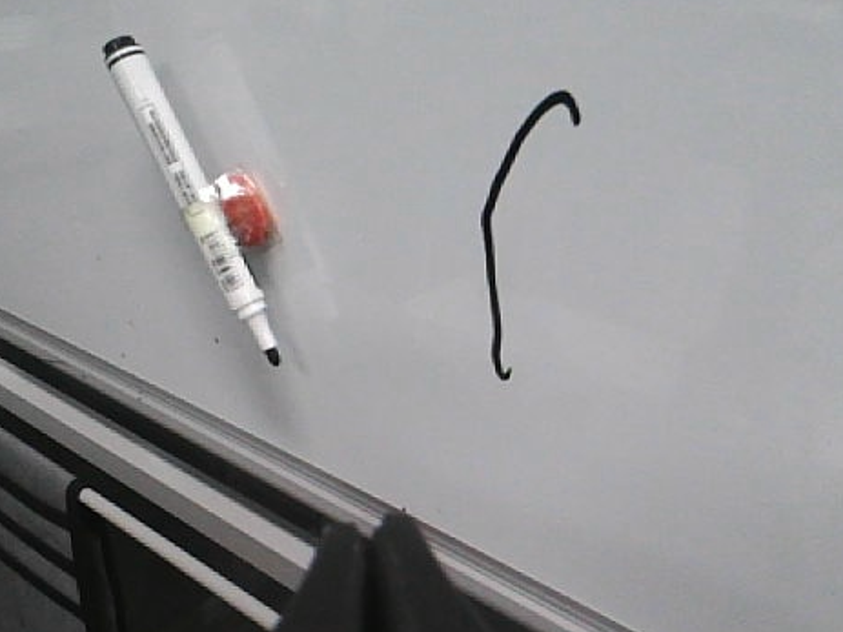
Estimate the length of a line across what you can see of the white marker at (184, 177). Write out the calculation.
Real span ≈ 13.8 cm
Opposite edges: (115, 38), (278, 364)
Apparent span = √((278 − 115)² + (364 − 38)²) = 364 px
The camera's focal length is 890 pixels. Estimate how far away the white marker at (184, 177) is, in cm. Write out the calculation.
Depth = focal length × real span / apparent span = 890 × 13.8 / 364 = 33.7 cm
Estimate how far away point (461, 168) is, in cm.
28.4
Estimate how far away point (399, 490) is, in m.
0.353
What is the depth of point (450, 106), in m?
0.279
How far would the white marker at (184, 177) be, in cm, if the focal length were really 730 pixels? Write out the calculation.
Depth = focal length × real span / apparent span = 730 × 13.8 / 364 = 27.7 cm
